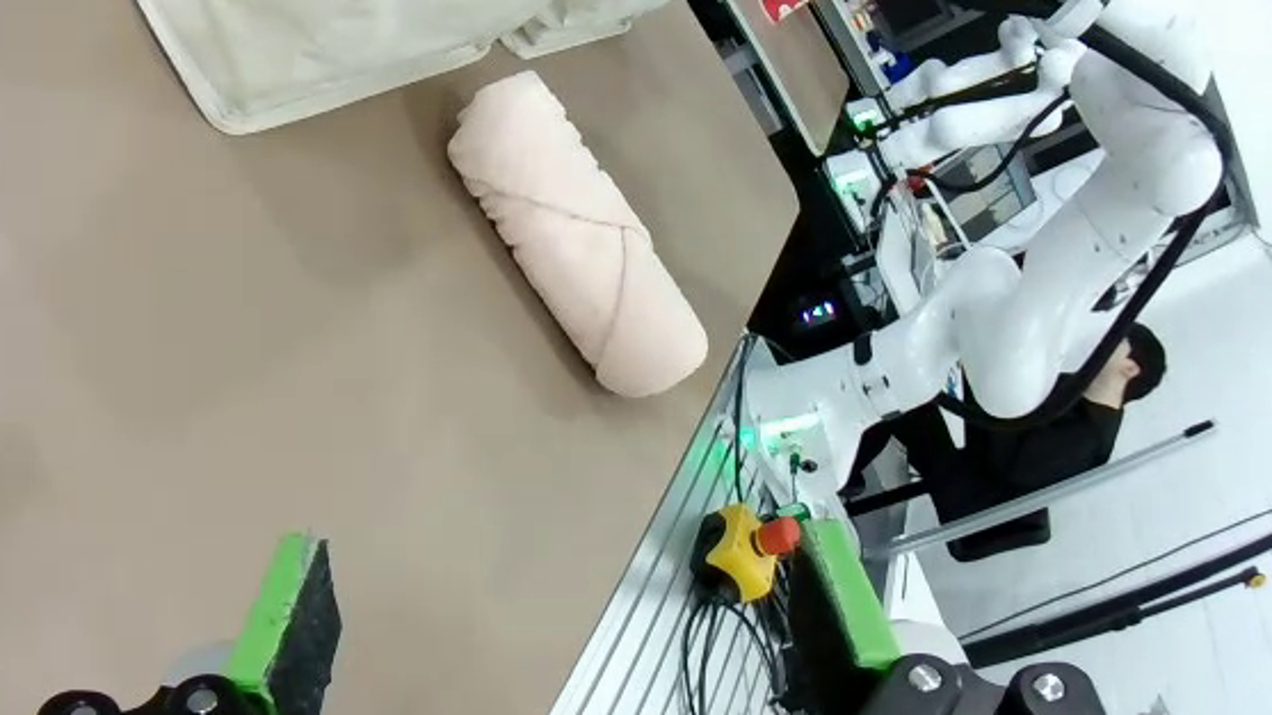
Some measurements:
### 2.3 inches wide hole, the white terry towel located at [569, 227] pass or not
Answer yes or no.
No

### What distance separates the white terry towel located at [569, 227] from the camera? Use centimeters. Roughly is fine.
About 48 centimeters

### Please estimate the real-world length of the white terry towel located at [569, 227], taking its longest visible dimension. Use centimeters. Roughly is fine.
About 21 centimeters

